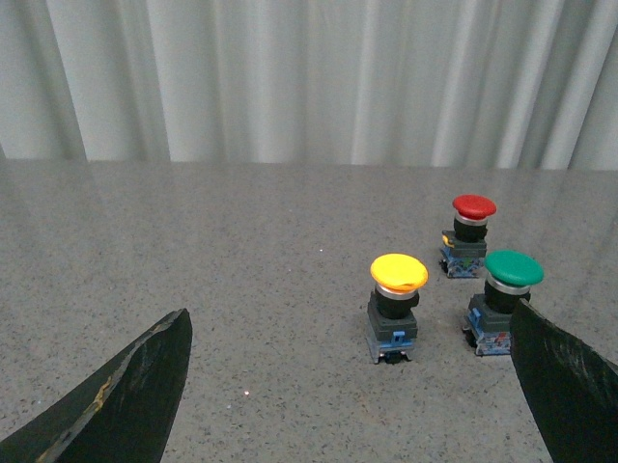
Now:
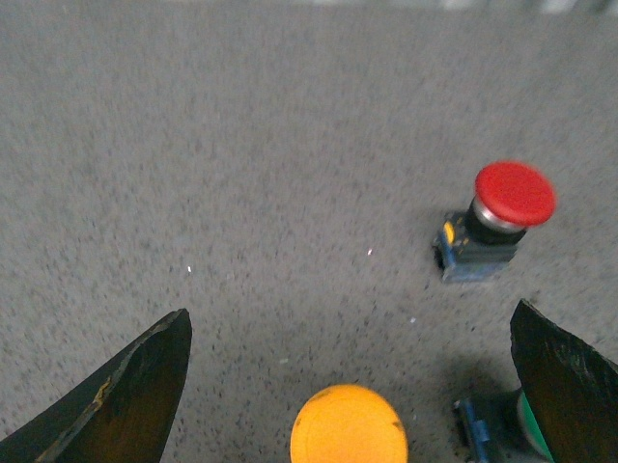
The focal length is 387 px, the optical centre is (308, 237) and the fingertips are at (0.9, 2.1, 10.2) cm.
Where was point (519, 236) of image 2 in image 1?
[485, 230]
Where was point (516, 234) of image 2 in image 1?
[482, 227]
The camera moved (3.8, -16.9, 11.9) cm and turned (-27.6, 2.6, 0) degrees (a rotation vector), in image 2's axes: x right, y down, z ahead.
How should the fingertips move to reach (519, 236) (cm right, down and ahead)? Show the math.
Same point in image 1: (485, 230)
Lens distortion: small
Without the rotation = (485, 230) rotated by (27.6, -2.6, 0) degrees = (486, 28)
Shift in y = 28 − 236 = -208 px
Pixels from centre = 28 − 237 = -209 px
Depth = (focal length × move down − pixels from centre × move ahead) / shift = (387 × (-16.9) − (-209) × 11.9) / (-208) = (-6540.3 − (-2487.1)) / (-208) = -4053.2 / (-208) = 19.5 cm
Right of the camera ≈ 10.8 cm
Down from the camera ≈ 0.0 cm
From the fingertips = (right, down, depth) − fingertips = (10.8, 0.0, 19.5) − (0.9, 2.1, 10.2) = (9.9, -2.1, 9.3) cm
Between the fingers? no
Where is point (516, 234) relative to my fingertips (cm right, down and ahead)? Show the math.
Same point in image 1: (482, 227)
Lens distortion: small
Without the rotation = (482, 227) rotated by (27.6, -2.6, 0) degrees = (484, 24)
Shift in y = 24 − 234 = -210 px
Pixels from centre = 24 − 237 = -213 px
Depth = (focal length × move down − pixels from centre × move ahead) / shift = (387 × (-16.9) − (-213) × 11.9) / (-210) = (-6540.3 − (-2534.7)) / (-210) = -4005.6 / (-210) = 19.1 cm
Right of the camera = (x − centre x) × depth / focal length = (516 − 308) × 19.1 / 387 = 10.3 cm
Down from the camera = (y − centre y) × depth / focal length = (234 − 237) × 19.1 / 387 = -0.1 cm
From the fingertips = (right, down, depth) − fingertips = (10.3, -0.1, 19.1) − (0.9, 2.1, 10.2) = (9.4, -2.2, 8.9) cm
Between the fingers? no
